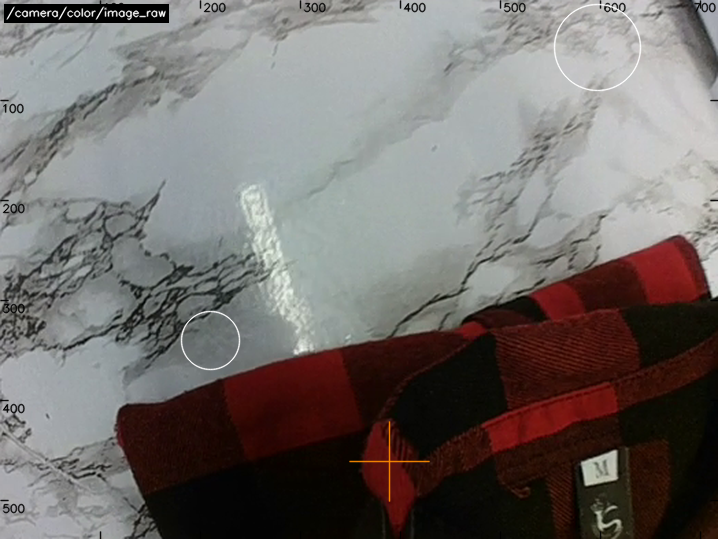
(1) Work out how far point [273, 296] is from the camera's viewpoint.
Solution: Approximately 16.7 cm.
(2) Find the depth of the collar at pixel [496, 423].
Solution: Approximately 10.8 cm.
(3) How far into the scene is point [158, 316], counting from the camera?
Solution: Approximately 15.8 cm.
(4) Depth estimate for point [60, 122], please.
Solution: Approximately 16.0 cm.
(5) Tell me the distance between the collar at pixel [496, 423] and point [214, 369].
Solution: Approximately 10.1 cm.
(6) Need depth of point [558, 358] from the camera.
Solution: Approximately 10.6 cm.
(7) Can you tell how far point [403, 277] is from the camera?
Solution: Approximately 17.7 cm.
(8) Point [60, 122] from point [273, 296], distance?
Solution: Approximately 11.8 cm.
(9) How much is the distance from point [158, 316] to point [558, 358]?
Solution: Approximately 13.3 cm.
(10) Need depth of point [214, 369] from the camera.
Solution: Approximately 15.9 cm.
